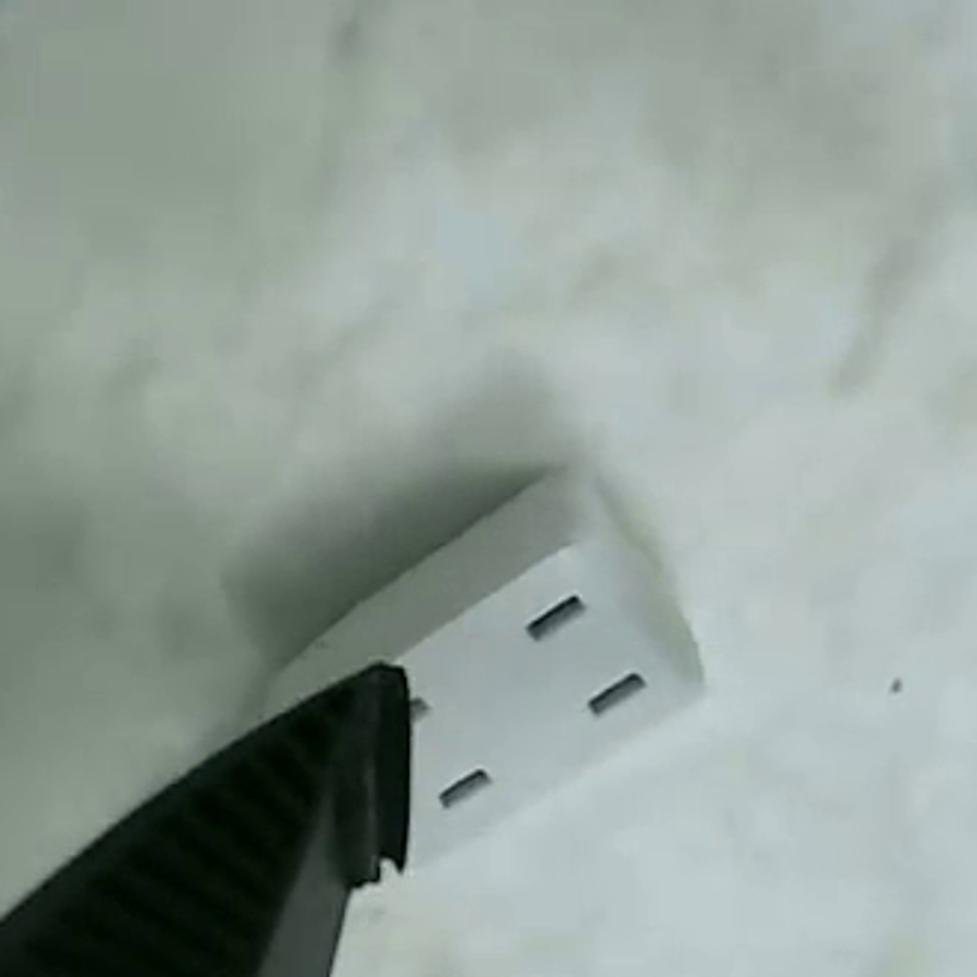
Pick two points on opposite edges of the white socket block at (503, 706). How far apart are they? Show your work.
Physical span ≈ 3.2 cm
Opposite edges: (405, 570), (558, 782)
Span in pixels = sqrt((558 - 405)^2 + (782 - 570)^2) = 261 px
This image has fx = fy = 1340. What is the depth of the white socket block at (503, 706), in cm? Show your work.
Depth = focal length * physical span / span in pixels = 1340 * 3.2 / 261 = 16.4 cm
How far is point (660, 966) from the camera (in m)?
0.194
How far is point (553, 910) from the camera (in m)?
0.190
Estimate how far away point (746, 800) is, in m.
0.183
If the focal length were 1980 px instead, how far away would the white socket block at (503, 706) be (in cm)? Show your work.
Depth = focal length * physical span / span in pixels = 1980 * 3.2 / 261 = 24.3 cm
